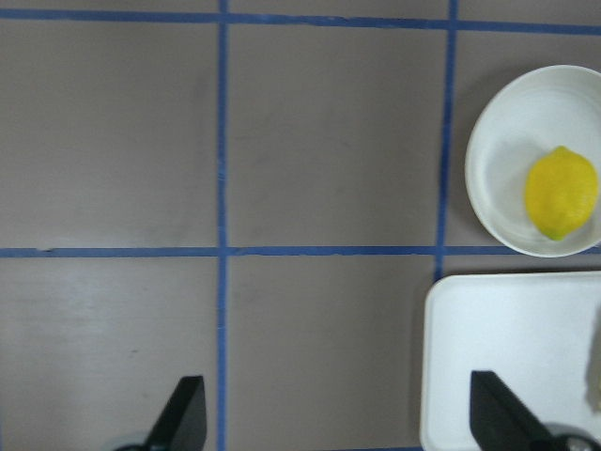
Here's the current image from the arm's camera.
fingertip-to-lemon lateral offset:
right by 0.24m
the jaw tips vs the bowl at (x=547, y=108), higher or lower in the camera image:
lower
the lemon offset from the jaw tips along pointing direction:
0.27m
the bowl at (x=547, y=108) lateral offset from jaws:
right by 0.25m
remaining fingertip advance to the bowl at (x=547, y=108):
0.32m
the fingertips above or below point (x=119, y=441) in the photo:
above
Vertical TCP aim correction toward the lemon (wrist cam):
up
